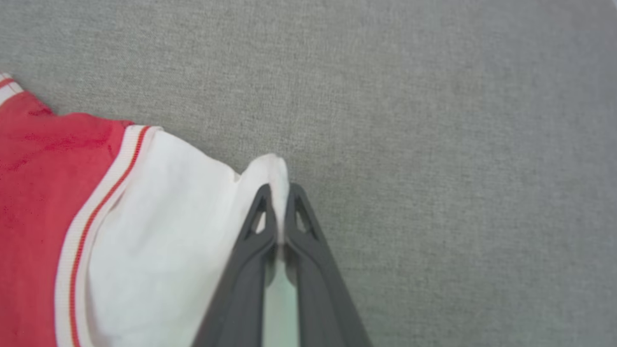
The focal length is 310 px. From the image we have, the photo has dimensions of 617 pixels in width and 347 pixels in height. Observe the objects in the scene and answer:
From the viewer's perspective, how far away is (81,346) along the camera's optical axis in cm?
10.6

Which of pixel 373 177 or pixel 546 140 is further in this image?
pixel 546 140

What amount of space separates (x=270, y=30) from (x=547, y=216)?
0.604 feet

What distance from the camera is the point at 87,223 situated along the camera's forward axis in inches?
4.54

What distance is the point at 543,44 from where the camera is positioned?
213 mm

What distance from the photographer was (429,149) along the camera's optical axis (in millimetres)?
173

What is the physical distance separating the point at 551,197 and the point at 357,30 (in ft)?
0.472

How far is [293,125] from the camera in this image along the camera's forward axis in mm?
159

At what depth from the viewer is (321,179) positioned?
0.511 feet

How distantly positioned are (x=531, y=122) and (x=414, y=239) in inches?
4.19

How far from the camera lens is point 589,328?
172 mm

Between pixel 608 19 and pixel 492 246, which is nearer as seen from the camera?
pixel 492 246

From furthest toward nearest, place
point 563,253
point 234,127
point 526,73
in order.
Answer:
1. point 526,73
2. point 563,253
3. point 234,127

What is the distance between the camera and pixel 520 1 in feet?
0.726

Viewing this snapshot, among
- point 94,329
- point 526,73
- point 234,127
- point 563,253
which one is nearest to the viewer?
point 94,329

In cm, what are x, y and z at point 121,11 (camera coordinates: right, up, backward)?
(-10.2, 8.9, -15.8)

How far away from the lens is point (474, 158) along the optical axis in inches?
6.98

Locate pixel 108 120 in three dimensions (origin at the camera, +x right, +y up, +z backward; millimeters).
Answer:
(-91, 24, -133)

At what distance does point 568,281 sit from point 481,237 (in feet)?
0.185

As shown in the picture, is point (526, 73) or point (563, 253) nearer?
point (563, 253)

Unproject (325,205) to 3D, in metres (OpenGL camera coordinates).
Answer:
(0.008, -0.016, -0.153)

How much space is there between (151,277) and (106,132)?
0.224ft

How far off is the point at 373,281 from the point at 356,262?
0.012 metres
